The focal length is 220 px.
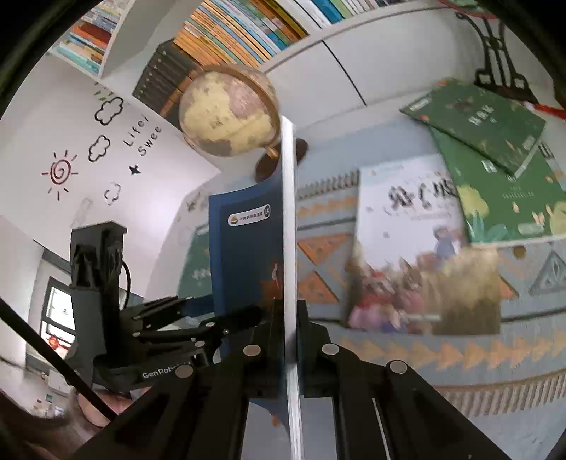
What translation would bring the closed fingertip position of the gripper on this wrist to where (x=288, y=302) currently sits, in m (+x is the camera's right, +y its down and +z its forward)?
(0.000, -0.011, -0.023)

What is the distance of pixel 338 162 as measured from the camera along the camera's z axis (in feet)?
1.114

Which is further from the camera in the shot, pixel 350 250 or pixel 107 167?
pixel 107 167

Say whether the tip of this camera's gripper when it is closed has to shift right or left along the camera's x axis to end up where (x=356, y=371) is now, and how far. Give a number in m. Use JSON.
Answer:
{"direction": "right", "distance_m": 0.024}

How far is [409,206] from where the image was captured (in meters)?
0.226

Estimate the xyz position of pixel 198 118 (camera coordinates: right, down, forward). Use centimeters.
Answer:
(-14.1, -21.4, 28.4)

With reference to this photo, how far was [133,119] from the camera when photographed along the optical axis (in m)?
1.264

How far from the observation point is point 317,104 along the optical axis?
40.3 centimetres

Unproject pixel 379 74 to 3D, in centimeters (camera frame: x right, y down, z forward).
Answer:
(18.4, -34.6, 29.4)

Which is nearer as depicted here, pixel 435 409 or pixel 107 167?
pixel 435 409

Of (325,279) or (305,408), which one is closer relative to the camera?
(305,408)

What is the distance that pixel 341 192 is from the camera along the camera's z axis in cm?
30.7

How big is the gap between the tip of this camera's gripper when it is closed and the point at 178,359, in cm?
7.8

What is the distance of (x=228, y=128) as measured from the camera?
300 millimetres

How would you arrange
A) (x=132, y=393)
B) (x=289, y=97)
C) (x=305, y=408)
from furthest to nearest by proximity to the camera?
(x=289, y=97) > (x=305, y=408) > (x=132, y=393)

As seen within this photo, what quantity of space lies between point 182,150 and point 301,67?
173.9 centimetres

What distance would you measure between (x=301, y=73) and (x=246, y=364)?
0.488 meters

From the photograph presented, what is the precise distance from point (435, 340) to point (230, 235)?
0.218 meters

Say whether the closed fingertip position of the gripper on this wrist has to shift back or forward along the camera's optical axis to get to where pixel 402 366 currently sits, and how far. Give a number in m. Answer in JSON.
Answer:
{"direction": "back", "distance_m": 0.065}

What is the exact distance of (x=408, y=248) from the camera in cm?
20.7

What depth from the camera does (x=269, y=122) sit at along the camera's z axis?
0.325 metres

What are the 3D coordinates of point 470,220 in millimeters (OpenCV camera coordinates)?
(185, -30, 159)

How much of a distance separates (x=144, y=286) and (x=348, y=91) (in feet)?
5.595

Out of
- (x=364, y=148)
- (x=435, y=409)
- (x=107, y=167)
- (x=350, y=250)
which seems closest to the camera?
(x=435, y=409)

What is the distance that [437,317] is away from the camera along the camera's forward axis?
16.0cm

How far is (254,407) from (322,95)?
1.885ft

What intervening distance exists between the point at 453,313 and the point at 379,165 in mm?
225
